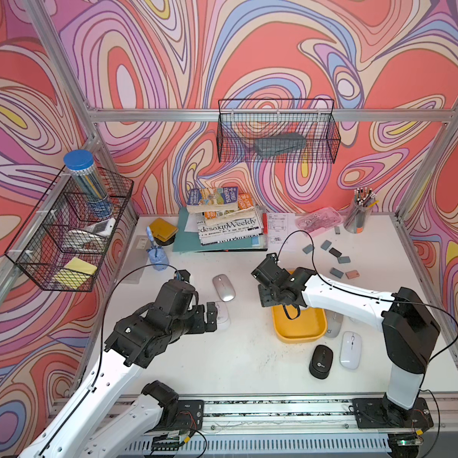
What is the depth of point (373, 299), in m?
0.512
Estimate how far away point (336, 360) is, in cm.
84.0
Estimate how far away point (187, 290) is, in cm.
54.9
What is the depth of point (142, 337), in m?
0.470
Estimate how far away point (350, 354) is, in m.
0.841
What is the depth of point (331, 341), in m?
0.876
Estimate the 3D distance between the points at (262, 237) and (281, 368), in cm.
49.2
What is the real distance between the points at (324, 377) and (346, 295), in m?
0.385
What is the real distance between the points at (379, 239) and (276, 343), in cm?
63.6
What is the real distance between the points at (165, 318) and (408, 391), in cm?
51.8
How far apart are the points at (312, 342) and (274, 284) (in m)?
0.323
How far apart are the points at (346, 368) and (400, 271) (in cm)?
43.8
